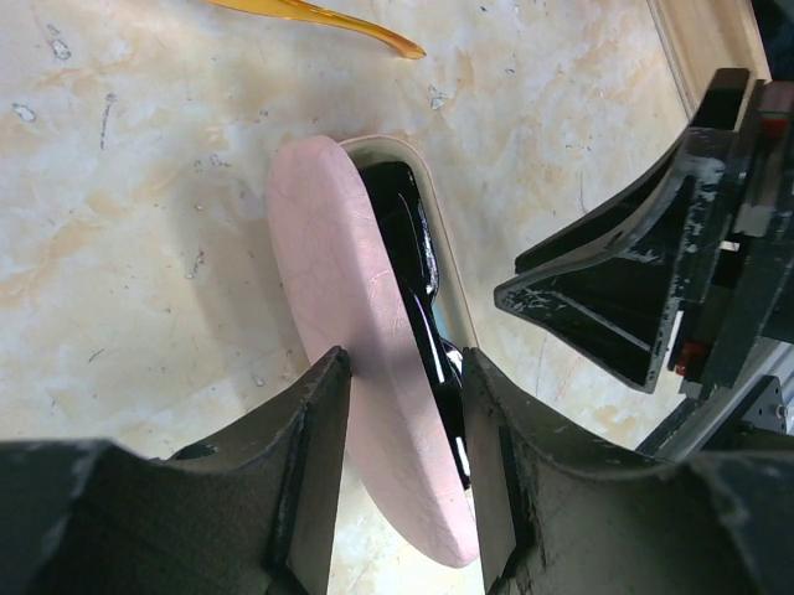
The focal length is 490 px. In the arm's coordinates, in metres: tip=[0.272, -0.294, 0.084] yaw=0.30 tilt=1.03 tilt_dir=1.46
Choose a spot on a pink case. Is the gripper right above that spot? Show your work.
Pink case: pixel (338, 275)
Spot straight below the gripper: (406, 360)
Offset right in the picture: about -0.020 m
Offset up in the picture: about 0.026 m
Picture right, in the arm's axes = (cos(yaw), sin(yaw)) = (cos(0.30), sin(0.30)) = (0.955, 0.296)
Picture up, in the arm's axes = (-sin(yaw), cos(yaw)) = (-0.296, 0.955)
Move = offset right * picture right + offset up * picture up = -0.020 * (0.955, 0.296) + 0.026 * (-0.296, 0.955) = (-0.027, 0.019) m
New position = tip + move = (0.272, -0.294) + (-0.027, 0.019) = (0.245, -0.275) m
Distance to move = sqrt((-0.027)^2 + 0.019^2) = 0.033 m
Lined up (within 0.02 m)? 0.033 >= 0.02, so no
